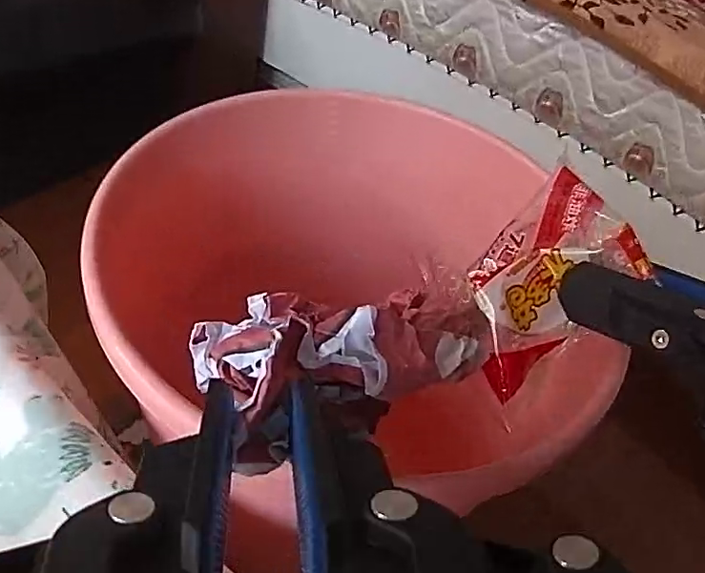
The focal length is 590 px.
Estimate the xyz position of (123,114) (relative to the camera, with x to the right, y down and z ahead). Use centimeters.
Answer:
(-39.7, -30.1, 94.3)

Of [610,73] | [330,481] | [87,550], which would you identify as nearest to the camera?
[87,550]

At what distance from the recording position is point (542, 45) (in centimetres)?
75.6

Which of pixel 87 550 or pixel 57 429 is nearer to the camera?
pixel 87 550

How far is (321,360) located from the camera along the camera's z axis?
13.0cm

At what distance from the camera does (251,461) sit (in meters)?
0.119

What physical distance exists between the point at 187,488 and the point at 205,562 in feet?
0.045

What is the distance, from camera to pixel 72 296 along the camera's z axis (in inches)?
32.09

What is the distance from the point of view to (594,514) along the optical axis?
77.9cm

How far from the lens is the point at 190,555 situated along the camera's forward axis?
0.069 m

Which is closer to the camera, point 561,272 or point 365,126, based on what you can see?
point 561,272

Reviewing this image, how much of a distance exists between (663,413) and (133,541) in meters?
1.053

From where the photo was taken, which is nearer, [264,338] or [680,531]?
[264,338]

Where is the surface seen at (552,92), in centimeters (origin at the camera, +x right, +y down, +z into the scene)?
(29.7, -27.1, 78.3)

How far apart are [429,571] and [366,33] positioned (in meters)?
1.011

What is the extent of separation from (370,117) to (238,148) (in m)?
0.074

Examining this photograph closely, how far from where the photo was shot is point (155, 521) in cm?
7.1

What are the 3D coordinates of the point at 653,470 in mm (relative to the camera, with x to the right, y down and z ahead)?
(502, 303, 842)

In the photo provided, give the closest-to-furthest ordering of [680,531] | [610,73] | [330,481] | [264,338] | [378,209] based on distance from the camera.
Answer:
1. [330,481]
2. [264,338]
3. [378,209]
4. [610,73]
5. [680,531]

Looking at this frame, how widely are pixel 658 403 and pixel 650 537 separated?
25.8 centimetres

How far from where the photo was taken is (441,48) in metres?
0.875

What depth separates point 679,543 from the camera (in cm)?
75.6

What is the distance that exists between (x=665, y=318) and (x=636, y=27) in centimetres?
69.1
